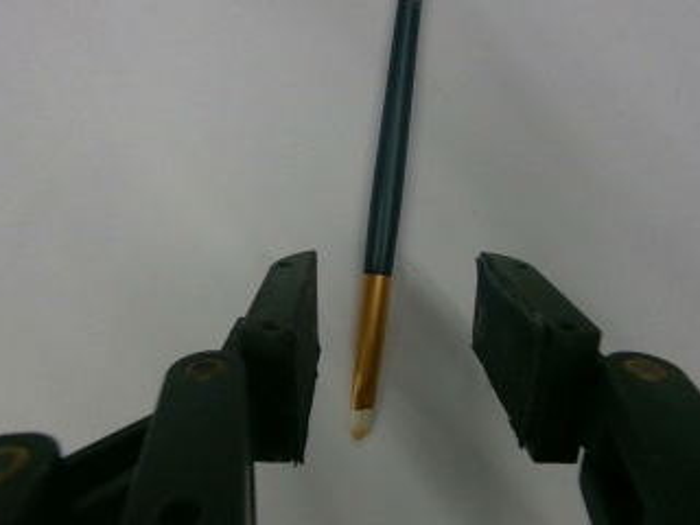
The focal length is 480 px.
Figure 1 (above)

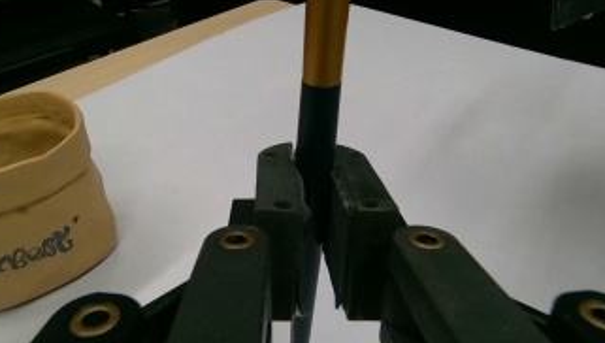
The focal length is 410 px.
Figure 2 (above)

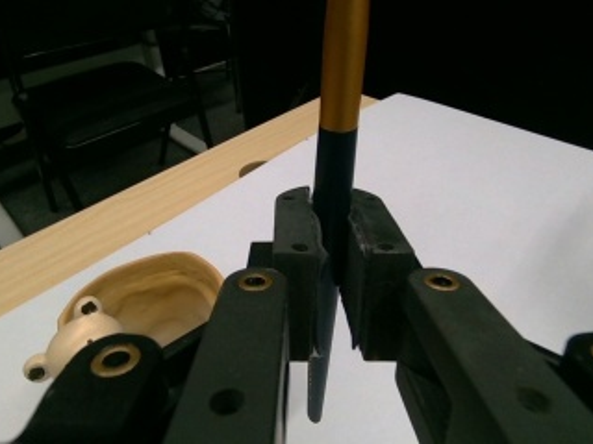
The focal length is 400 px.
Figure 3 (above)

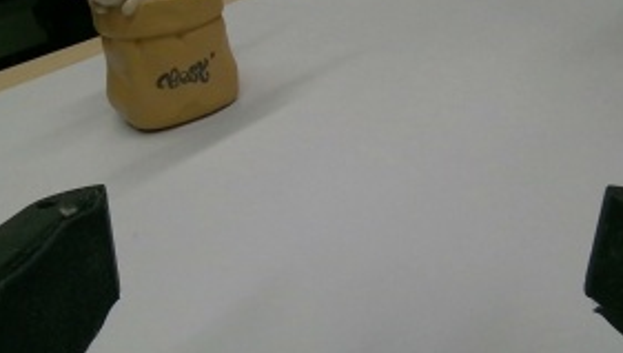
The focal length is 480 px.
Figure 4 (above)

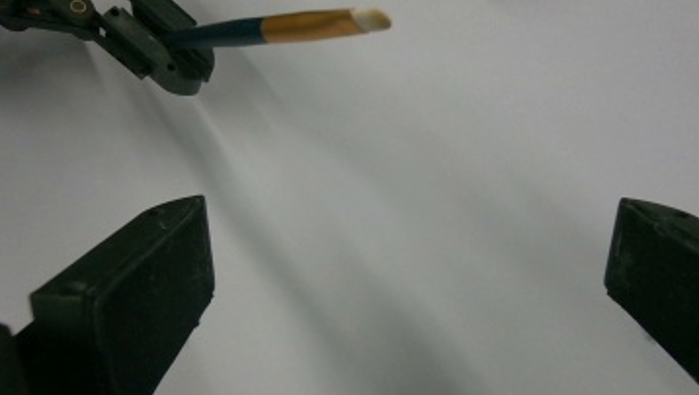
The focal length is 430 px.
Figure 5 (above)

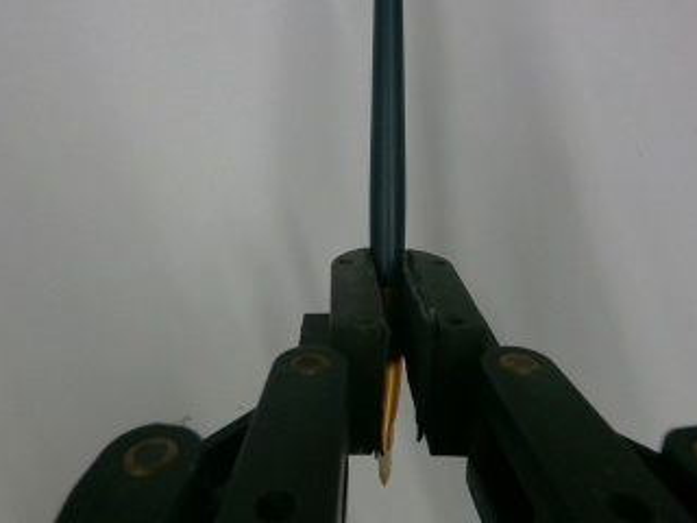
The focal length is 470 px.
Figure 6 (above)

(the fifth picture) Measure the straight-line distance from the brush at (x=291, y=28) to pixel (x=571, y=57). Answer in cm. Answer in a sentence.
The Euclidean distance from the brush at (x=291, y=28) to pixel (x=571, y=57) measures 15.7 cm.
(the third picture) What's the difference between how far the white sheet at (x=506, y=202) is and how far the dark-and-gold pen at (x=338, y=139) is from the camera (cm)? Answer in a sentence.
The white sheet at (x=506, y=202) sits deeper in the scene than the dark-and-gold pen at (x=338, y=139), by 28.8 cm.
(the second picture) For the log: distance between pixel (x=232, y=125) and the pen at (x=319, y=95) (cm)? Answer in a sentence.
Pixel (x=232, y=125) and the pen at (x=319, y=95) are 24.2 cm apart.
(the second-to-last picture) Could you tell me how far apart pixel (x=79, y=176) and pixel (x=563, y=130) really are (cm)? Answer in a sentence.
The distance from pixel (x=79, y=176) to pixel (x=563, y=130) is 22.9 cm.
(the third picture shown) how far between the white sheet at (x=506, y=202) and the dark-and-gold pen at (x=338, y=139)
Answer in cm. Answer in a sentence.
The 3D distance between the white sheet at (x=506, y=202) and the dark-and-gold pen at (x=338, y=139) comes to 34.3 cm.
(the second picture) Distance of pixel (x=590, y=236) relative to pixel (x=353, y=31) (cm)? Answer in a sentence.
As the crow flies, pixel (x=353, y=31) to pixel (x=590, y=236) is 32.3 cm.
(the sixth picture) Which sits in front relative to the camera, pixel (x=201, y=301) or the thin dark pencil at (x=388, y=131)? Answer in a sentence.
Between pixel (x=201, y=301) and the thin dark pencil at (x=388, y=131), the one closer to the camera is the thin dark pencil at (x=388, y=131).
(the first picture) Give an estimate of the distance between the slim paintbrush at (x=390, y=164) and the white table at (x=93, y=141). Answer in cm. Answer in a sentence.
distance from the slim paintbrush at (x=390, y=164) to the white table at (x=93, y=141) is roughly 8.0 cm
